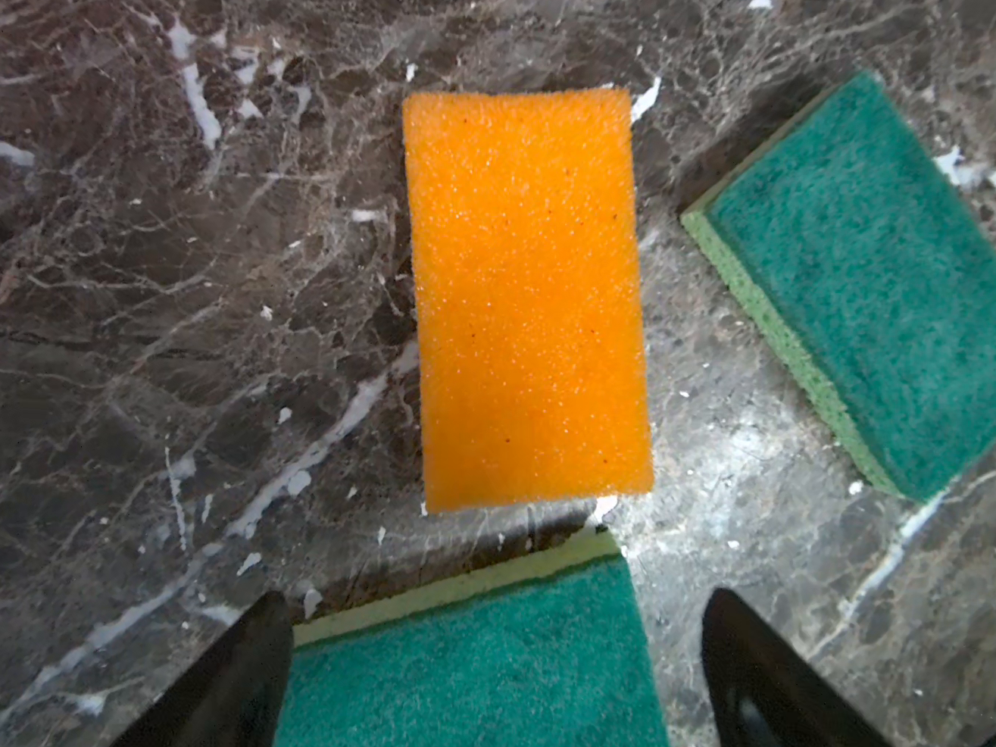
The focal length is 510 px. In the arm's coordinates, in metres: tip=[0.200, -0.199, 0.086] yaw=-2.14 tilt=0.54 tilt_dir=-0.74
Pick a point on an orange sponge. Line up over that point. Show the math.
Orange sponge: pixel (519, 166)
Going straight down, the gripper lands at: (476, 521)
Gap right in the picture ≈ 0.014 m
Gap up in the picture ≈ 0.100 m
Picture right, in the arm's axes = (cos(yaw), sin(yaw)) = (cos(-2.14), sin(-2.14)) = (-0.539, -0.842)
Picture up, in the arm's axes = (-sin(yaw), cos(yaw)) = (0.842, -0.539)
Move = gap right × picture right + gap up × picture up = 0.014 × (-0.539, -0.842) + 0.100 × (0.842, -0.539) = (0.077, -0.066) m
New position = tip + move = (0.200, -0.199) + (0.077, -0.066) = (0.277, -0.265) m
Distance to move = √(0.077² + (-0.066)²) = 0.101 m
Already lined up (within 0.02 m)? 0.101 ≥ 0.02, so no
